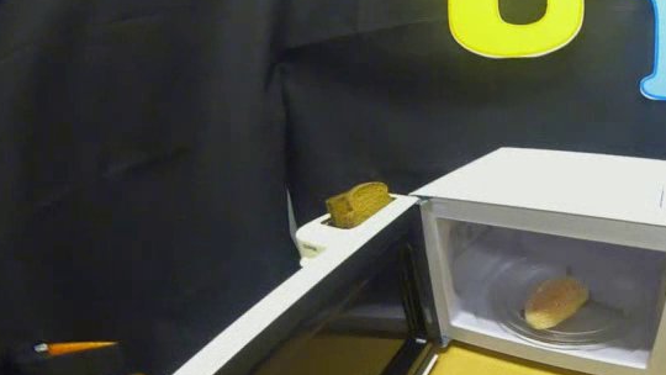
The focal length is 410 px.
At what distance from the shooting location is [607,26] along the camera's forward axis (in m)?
0.539

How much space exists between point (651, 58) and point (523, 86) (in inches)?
10.18

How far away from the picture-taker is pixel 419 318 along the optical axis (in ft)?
1.394

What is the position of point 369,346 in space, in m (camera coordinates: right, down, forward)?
(0.026, 0.171, 0.356)

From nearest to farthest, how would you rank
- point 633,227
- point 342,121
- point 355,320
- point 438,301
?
1. point 633,227
2. point 355,320
3. point 438,301
4. point 342,121

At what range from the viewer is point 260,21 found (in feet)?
3.105

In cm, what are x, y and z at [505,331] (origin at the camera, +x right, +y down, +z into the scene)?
(19.5, 19.5, 40.5)

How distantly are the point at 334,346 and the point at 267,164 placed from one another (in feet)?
2.619

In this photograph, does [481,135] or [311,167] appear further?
[311,167]

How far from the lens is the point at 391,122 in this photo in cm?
89.3

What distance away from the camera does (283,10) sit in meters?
0.954

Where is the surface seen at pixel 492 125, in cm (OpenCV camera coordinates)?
(31.3, -15.0, 74.6)

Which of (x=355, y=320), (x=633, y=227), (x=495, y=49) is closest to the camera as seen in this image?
(x=633, y=227)

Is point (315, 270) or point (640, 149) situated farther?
point (640, 149)

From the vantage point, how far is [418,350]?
1.364ft

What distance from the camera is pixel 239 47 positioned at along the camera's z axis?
0.968m

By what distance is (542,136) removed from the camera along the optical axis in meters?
0.684

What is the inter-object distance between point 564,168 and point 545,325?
0.233m

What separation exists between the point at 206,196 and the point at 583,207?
3.188 feet

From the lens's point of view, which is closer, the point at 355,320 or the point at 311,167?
the point at 355,320

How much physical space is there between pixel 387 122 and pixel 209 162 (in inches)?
19.77

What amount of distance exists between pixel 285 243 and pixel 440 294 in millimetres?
715

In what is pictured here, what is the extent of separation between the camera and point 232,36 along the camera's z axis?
0.958m
